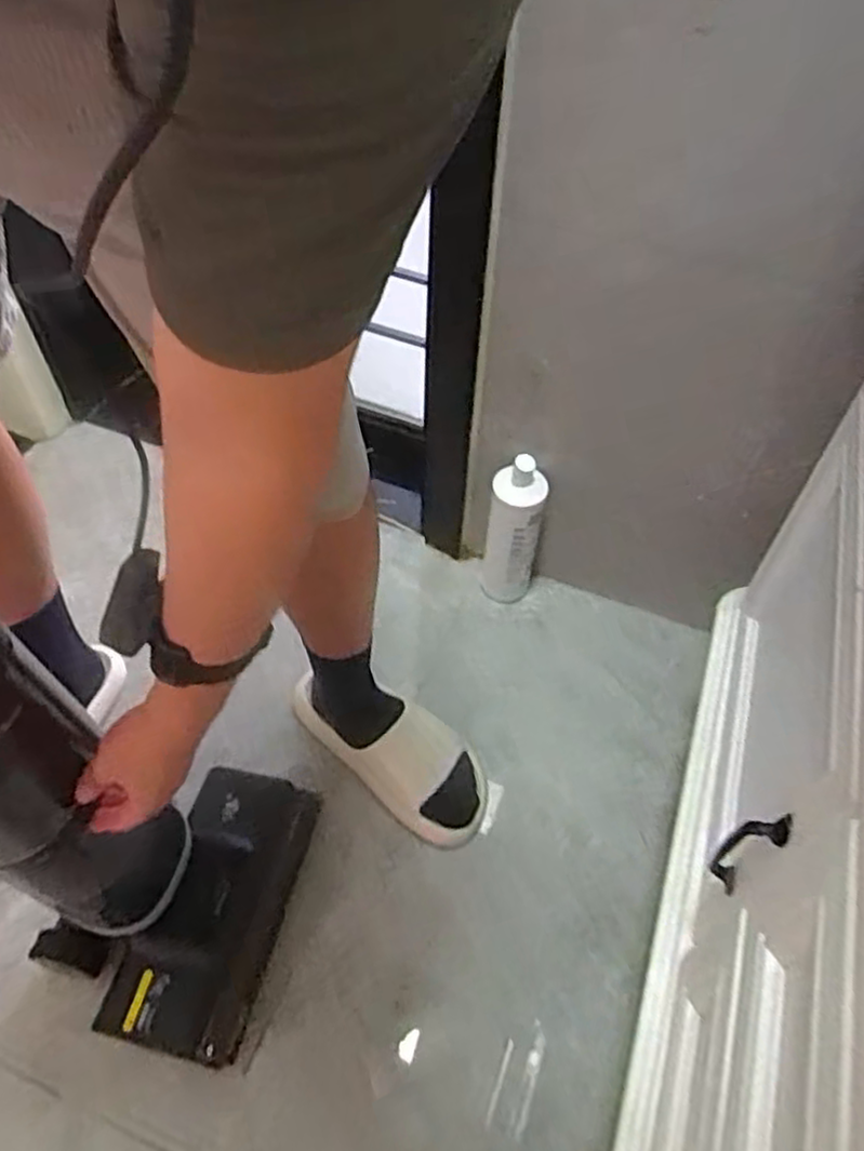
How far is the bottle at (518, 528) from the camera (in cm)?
106.7
